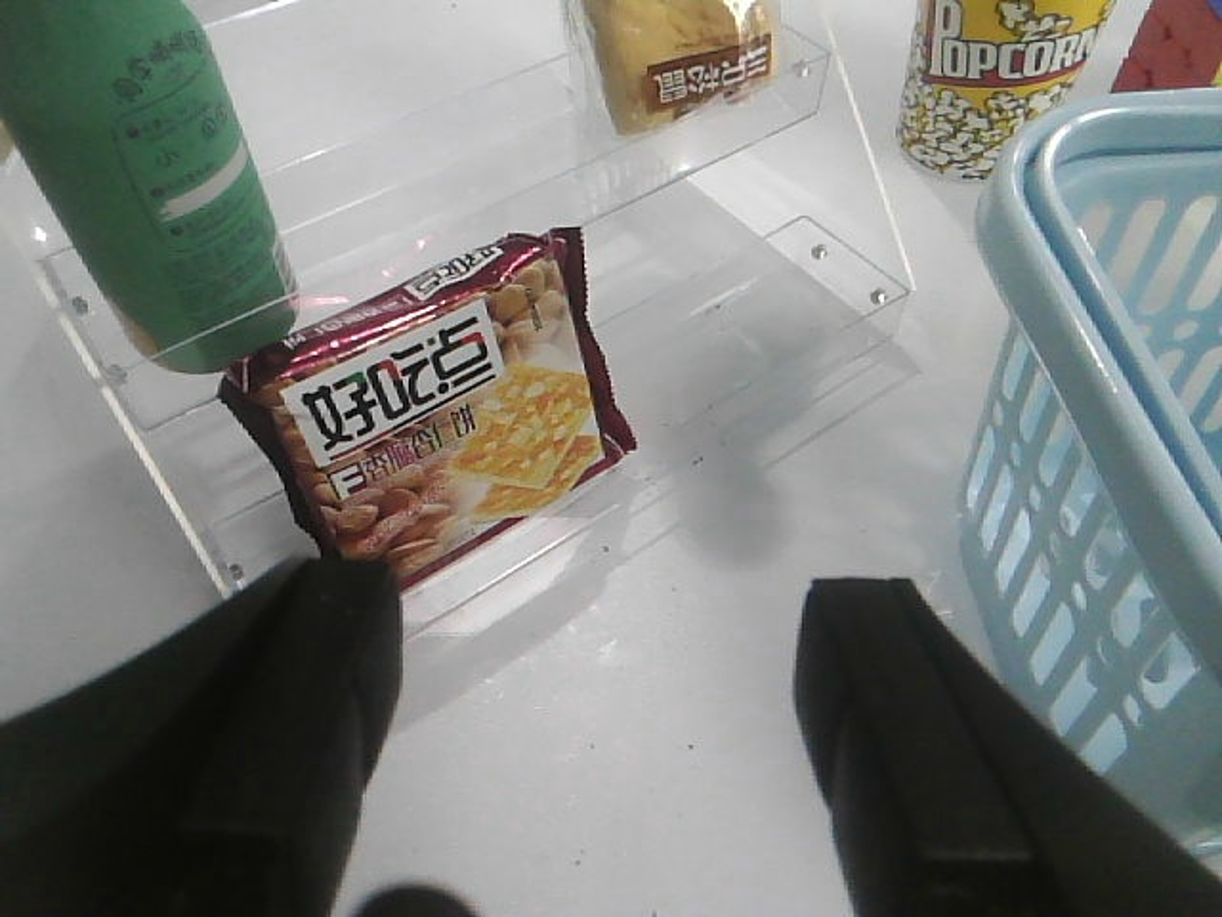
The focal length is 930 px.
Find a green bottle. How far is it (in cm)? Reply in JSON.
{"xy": [117, 106], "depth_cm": 27.3}
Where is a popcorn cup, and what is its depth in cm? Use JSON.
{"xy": [995, 62], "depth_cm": 51.6}
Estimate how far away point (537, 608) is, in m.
0.406
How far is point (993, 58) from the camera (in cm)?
51.5
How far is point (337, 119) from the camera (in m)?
0.646
